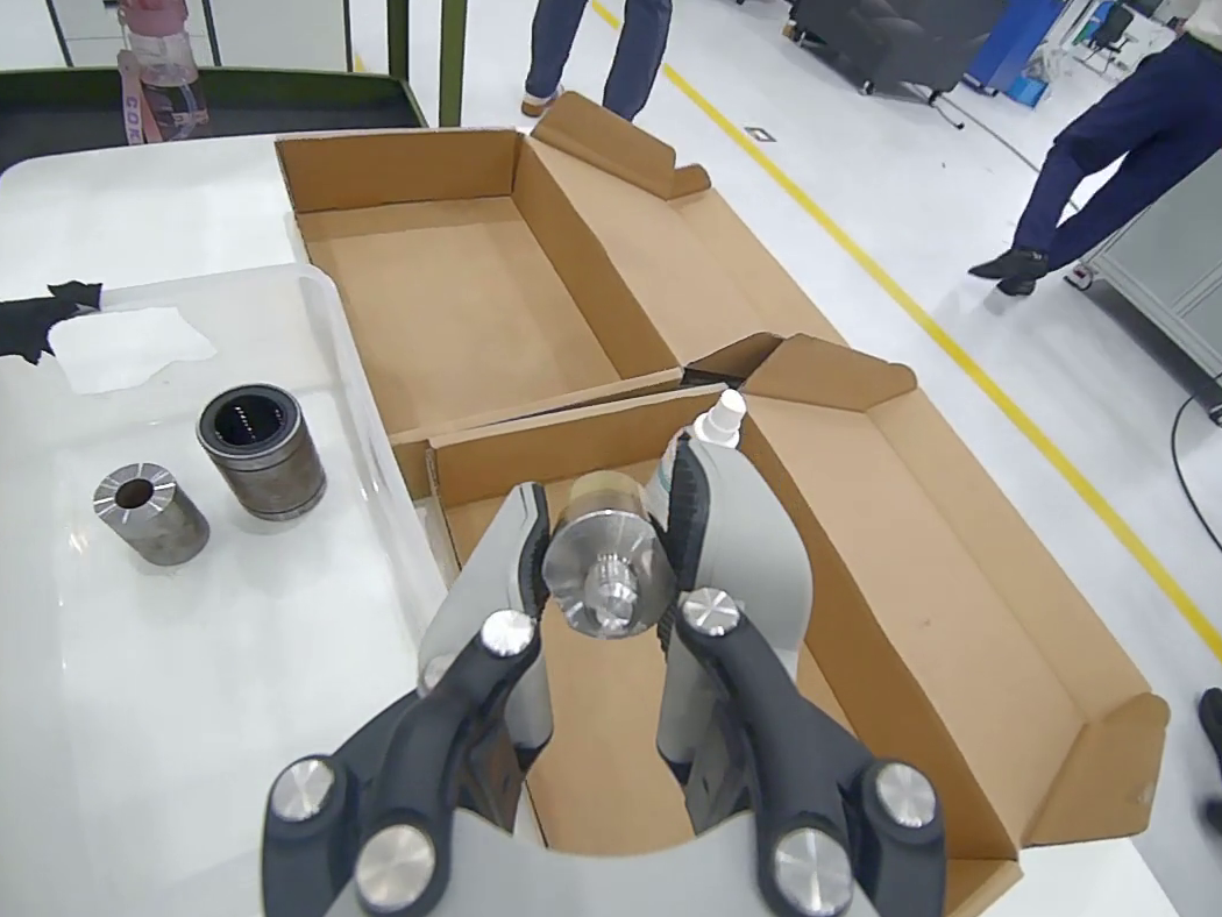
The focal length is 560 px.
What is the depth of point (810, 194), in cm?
206.0
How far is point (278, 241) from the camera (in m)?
0.47
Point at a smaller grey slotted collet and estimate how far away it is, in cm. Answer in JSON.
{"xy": [150, 512], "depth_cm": 27.9}
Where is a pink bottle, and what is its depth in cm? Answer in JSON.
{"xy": [154, 58], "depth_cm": 66.2}
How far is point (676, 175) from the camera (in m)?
0.63
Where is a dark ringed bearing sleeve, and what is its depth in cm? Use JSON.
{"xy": [261, 455], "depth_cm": 28.8}
